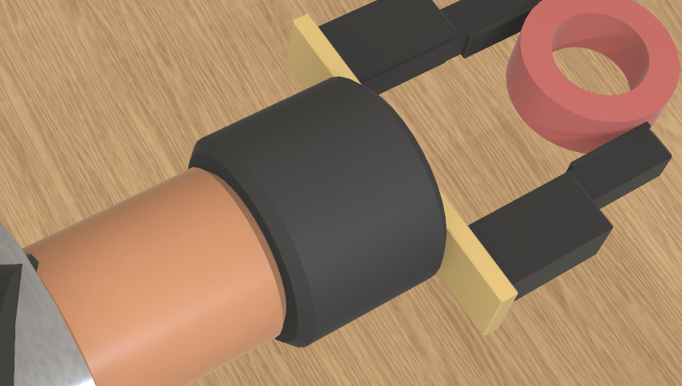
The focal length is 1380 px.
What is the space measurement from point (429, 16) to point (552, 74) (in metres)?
0.043

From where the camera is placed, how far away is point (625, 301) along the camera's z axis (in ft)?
5.007

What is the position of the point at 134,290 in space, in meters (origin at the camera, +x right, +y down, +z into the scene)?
(-0.053, 0.025, 0.355)

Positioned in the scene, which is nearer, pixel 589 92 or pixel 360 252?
pixel 360 252

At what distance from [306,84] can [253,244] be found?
84 millimetres

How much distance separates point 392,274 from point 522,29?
10.0cm

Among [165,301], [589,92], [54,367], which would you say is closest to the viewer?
[54,367]

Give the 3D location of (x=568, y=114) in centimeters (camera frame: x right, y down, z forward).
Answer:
(7.0, -2.4, 42.5)

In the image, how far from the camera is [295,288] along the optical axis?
37.1 centimetres

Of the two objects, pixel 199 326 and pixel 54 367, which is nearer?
pixel 54 367

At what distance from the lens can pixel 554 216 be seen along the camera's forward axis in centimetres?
40.5

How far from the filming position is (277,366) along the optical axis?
4.878 feet

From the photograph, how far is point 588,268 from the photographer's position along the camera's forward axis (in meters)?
1.545

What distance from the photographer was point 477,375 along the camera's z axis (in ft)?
4.869

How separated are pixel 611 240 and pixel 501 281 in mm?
1203

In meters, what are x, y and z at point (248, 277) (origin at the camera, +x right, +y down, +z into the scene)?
(-0.025, 0.023, 0.367)

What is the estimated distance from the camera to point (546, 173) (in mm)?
1601

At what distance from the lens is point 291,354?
1493mm

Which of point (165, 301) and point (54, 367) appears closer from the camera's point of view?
point (54, 367)

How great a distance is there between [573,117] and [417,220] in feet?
0.239

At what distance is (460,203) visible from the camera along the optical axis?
5.190 feet

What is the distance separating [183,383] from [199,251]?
0.038 metres

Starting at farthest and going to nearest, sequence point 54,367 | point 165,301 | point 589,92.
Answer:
point 589,92 > point 165,301 > point 54,367
